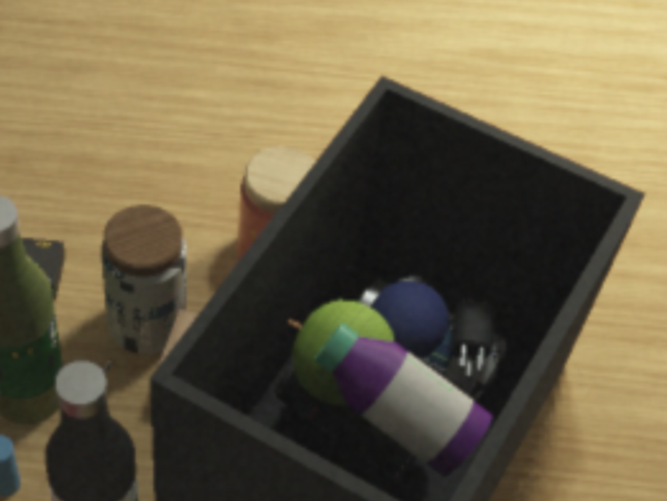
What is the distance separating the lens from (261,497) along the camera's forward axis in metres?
0.828

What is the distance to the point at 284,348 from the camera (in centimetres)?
103.4

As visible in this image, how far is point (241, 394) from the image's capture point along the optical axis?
97.6 cm

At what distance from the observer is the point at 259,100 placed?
1230 mm

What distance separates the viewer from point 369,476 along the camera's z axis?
1.007 m

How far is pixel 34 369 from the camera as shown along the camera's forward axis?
94.6cm

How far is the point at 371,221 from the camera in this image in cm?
106.7

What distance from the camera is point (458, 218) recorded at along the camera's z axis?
1011mm

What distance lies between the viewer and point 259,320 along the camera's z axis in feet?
3.034
